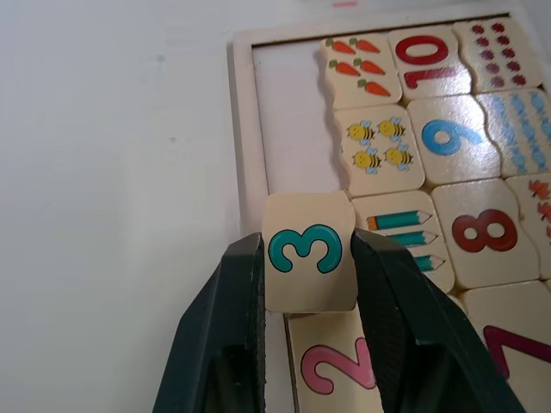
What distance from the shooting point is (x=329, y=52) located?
14.1 cm

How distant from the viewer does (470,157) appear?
12.2 centimetres

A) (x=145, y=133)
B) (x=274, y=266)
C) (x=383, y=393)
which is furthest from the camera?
(x=145, y=133)

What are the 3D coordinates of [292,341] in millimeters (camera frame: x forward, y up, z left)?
(105, -42, -5)

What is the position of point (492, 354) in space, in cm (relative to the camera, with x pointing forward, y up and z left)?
(10.0, -4.4, -6.5)

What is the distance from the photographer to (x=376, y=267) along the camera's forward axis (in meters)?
0.08

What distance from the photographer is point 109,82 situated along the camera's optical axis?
0.14 meters

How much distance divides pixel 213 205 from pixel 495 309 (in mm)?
99

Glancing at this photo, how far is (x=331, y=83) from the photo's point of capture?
0.14m

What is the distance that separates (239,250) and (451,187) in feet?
0.26

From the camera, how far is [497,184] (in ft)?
0.39

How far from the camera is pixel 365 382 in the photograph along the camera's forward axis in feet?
0.33

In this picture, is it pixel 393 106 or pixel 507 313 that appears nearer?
pixel 507 313

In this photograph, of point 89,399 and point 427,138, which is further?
point 427,138

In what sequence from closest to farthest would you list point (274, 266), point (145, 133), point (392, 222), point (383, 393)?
point (383, 393) → point (274, 266) → point (392, 222) → point (145, 133)

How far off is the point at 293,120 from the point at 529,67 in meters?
0.10

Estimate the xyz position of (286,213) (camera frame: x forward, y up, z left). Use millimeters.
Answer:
(100, -2, -3)

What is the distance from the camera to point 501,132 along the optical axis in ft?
0.41

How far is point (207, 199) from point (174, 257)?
0.02 metres

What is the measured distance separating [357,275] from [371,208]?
0.03 meters

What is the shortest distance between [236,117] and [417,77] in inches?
2.92

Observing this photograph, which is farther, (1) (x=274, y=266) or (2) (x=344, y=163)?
(2) (x=344, y=163)

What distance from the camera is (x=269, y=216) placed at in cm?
10.0
